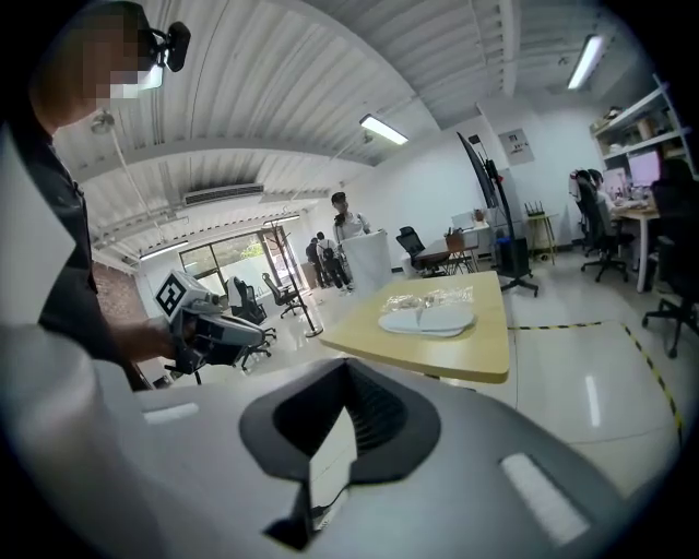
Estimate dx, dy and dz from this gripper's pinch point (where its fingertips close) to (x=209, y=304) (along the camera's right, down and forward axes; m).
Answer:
(-0.235, -0.009, 0.126)

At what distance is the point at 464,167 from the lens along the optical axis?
94.52 inches

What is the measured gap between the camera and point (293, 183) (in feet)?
11.649

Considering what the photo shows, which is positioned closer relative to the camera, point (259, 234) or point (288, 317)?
point (288, 317)

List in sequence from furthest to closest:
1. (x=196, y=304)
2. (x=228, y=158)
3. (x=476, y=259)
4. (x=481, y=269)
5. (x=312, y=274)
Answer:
(x=312, y=274)
(x=476, y=259)
(x=481, y=269)
(x=228, y=158)
(x=196, y=304)

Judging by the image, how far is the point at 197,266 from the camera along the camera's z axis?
366.5 cm

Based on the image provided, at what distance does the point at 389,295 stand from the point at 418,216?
3.261 m

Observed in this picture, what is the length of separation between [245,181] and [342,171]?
2.355 m

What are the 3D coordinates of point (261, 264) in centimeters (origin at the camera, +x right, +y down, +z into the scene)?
(-279.6, -44.1, 489.6)

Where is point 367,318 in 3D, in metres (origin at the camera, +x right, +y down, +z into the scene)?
(0.078, 0.167, 0.674)

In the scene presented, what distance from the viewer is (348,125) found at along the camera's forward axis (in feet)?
6.892

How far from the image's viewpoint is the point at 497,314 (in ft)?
1.211

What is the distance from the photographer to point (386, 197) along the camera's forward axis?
3753 mm

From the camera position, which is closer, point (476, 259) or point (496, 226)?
point (496, 226)

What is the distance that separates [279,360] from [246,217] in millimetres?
4240

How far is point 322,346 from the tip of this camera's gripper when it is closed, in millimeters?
2110

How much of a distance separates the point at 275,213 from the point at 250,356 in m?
4.343

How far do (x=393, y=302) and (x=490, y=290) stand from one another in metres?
0.403

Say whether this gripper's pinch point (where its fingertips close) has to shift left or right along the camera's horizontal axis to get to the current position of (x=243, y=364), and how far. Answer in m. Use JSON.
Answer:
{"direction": "left", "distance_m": 1.509}

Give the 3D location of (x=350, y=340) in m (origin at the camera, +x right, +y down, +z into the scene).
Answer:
(0.004, 0.216, 0.556)

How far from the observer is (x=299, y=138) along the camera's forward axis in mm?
2047

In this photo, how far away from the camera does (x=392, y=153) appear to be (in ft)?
10.610

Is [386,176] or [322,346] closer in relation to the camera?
[322,346]

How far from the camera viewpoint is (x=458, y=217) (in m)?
2.145

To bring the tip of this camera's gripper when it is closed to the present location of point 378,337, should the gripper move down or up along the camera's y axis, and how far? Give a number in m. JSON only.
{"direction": "down", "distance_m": 0.140}

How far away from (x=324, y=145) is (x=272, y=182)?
4.642 ft

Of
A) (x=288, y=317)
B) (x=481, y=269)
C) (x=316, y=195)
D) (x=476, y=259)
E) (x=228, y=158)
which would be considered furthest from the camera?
(x=316, y=195)
